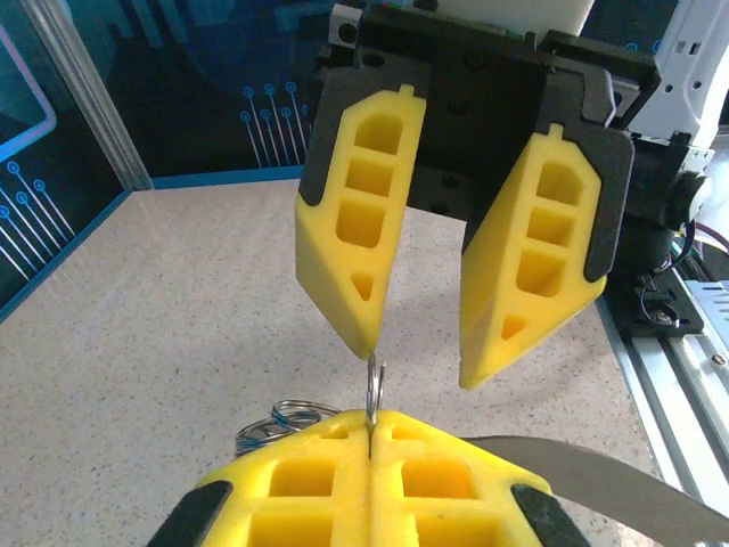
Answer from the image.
Which object, the surface at [625, 107] or the surface at [73, 153], has more distance to the camera?
Answer:
surface at [73, 153]
Which object, the surface at [434, 530] or the surface at [64, 97], has more distance to the camera?
Answer:
surface at [64, 97]
Which object, the surface at [383, 194] or the surface at [240, 82], has more distance to the camera?
Answer:
surface at [240, 82]
